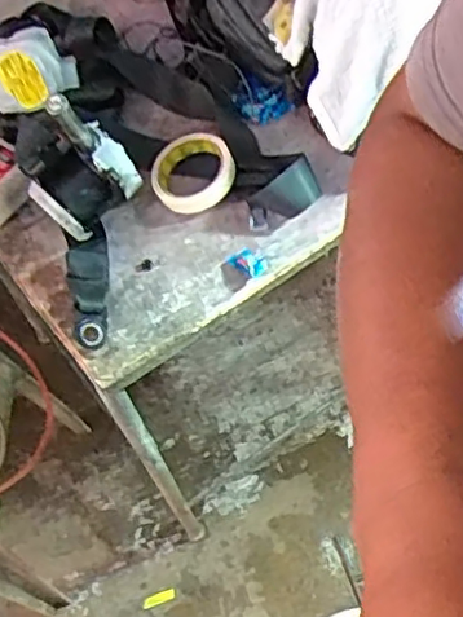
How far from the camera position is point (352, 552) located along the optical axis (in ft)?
4.420

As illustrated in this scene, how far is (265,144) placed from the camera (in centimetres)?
93.8

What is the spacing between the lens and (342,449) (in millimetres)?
1462

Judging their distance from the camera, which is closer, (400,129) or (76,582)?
(400,129)

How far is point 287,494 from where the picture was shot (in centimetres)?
143.6

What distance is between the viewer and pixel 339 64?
0.824 metres

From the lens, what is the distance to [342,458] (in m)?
1.452

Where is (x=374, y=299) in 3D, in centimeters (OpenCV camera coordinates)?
(6.2, -0.3, 32.3)

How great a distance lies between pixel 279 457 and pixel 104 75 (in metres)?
0.797

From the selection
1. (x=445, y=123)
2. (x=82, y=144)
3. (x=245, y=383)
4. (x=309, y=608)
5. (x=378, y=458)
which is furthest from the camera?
(x=245, y=383)

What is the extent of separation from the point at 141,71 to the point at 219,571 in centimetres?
88.0

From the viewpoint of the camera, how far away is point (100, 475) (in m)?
1.470

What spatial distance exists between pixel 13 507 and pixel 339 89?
101.5cm

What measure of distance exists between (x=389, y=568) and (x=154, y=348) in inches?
24.11

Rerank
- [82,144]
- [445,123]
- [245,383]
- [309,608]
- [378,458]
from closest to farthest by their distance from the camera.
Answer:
[378,458] < [445,123] < [82,144] < [309,608] < [245,383]

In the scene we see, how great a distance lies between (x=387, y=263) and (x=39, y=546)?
1.254m

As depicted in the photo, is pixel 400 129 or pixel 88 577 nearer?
pixel 400 129

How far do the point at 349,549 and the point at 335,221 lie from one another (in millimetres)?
738

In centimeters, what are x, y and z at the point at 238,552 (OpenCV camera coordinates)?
(1.3, 46.6, 137.9)

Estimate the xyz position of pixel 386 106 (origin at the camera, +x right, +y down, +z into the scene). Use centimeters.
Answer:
(8.0, -10.2, 39.6)

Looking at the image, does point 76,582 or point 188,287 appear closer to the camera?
point 188,287

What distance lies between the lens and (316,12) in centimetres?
85.1

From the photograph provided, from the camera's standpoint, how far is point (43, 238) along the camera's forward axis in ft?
2.837
